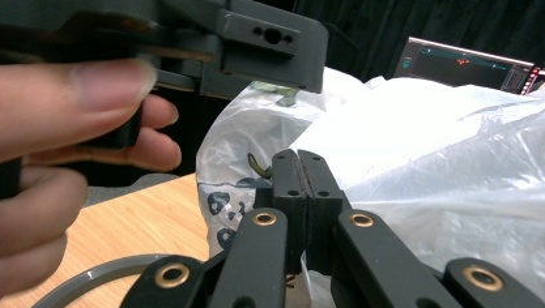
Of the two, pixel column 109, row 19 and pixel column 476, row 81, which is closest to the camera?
pixel column 109, row 19
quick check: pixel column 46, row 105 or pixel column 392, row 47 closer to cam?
pixel column 46, row 105
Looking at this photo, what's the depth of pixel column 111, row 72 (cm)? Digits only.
8.6
